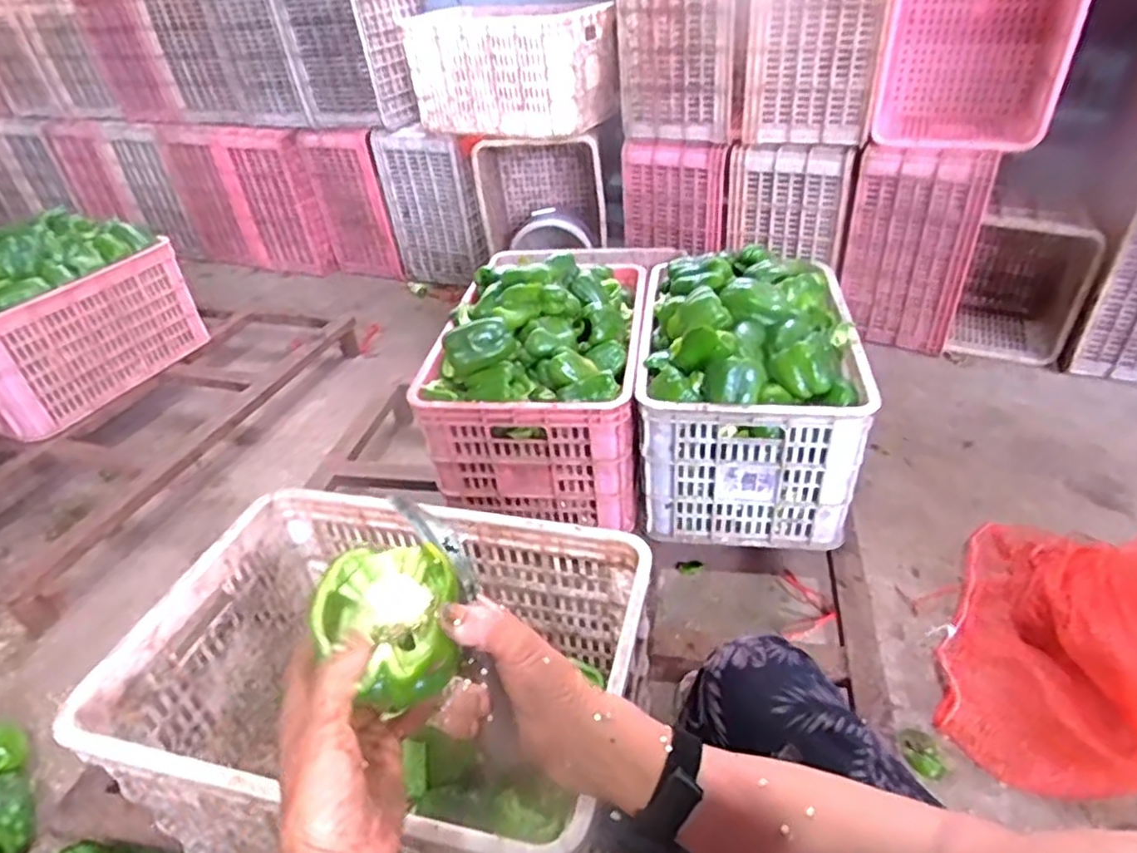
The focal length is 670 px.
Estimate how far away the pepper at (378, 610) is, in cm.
41.7
